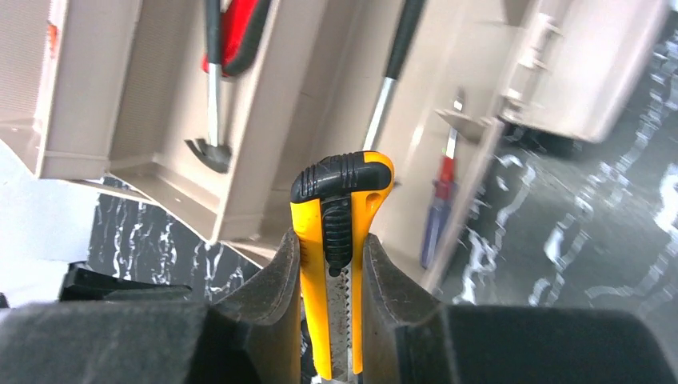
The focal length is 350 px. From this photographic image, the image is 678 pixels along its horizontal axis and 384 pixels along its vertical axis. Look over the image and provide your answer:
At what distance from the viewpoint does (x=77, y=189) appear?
2.239 feet

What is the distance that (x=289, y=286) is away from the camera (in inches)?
3.46

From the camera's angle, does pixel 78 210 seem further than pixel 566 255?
Yes

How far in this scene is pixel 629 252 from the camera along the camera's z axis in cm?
25.2

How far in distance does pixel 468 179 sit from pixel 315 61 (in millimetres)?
187

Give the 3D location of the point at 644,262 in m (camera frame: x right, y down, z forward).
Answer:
(0.221, 0.048, 0.248)

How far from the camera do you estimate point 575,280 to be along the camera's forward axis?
270 millimetres

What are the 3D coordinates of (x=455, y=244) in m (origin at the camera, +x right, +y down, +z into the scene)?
(0.107, 0.045, 0.319)

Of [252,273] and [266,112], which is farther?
[252,273]

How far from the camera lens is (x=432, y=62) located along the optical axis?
1.074 feet

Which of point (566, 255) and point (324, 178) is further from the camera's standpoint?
point (566, 255)

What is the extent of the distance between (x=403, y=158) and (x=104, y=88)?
25.9 cm

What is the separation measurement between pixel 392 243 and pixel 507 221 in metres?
0.107

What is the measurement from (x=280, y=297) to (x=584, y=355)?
6.1 centimetres

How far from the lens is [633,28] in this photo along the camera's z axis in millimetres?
179

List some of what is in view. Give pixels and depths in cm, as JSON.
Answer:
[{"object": "yellow utility knife", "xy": [342, 180], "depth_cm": 12.0}]

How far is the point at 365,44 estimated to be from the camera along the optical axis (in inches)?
14.26

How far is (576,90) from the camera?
0.192 metres
